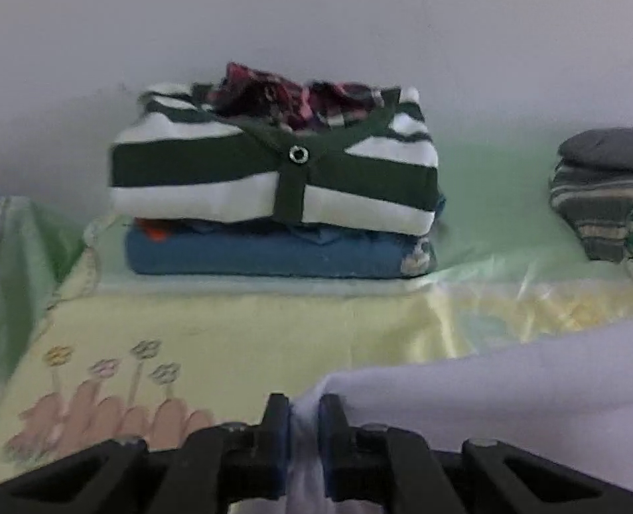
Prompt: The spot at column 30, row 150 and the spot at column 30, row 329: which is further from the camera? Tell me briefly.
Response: The spot at column 30, row 150 is farther.

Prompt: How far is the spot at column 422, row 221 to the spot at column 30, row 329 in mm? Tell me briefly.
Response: Approximately 401 mm.

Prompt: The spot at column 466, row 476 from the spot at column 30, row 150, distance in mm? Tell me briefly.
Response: Just about 608 mm.

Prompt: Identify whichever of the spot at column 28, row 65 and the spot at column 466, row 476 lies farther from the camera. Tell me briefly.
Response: Looks like the spot at column 28, row 65.

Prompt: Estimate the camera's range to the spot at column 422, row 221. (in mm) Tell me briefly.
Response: The spot at column 422, row 221 sits about 321 mm away.

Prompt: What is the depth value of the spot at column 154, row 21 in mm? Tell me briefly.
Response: I'd estimate 448 mm.

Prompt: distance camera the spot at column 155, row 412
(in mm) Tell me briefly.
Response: 266 mm from the camera.

